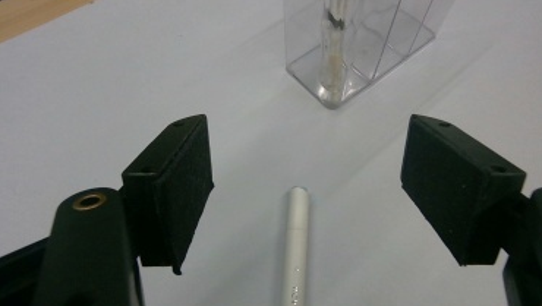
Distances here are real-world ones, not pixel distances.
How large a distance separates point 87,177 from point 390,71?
0.795ft

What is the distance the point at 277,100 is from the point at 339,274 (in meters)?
0.135

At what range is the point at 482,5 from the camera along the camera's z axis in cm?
28.5

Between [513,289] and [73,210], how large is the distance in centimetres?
9.8

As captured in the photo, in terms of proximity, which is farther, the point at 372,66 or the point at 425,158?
the point at 372,66

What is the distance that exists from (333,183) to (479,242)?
0.452 ft

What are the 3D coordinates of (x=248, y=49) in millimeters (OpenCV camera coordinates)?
(-19, -91, 279)

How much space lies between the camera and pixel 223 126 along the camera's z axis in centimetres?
24.2

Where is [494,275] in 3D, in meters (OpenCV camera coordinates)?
(0.131, 0.072, 0.180)

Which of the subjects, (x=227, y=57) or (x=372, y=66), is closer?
(x=372, y=66)

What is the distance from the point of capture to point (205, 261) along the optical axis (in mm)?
196

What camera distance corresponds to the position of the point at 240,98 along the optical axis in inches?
9.98

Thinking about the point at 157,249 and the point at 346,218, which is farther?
the point at 346,218

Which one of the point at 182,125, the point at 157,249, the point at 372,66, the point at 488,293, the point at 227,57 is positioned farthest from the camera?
the point at 227,57

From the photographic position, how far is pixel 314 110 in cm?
24.4

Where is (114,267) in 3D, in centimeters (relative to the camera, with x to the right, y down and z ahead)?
(-2.7, 2.0, 5.6)

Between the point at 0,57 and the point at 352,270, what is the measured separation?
34.6cm

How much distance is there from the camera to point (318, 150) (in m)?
0.227

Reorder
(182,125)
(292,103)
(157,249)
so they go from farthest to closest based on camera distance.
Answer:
(292,103) > (182,125) > (157,249)

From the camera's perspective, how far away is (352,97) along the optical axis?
243 millimetres

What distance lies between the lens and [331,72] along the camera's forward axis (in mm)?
211

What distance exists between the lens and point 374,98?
245 millimetres

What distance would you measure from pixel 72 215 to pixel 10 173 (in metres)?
0.220
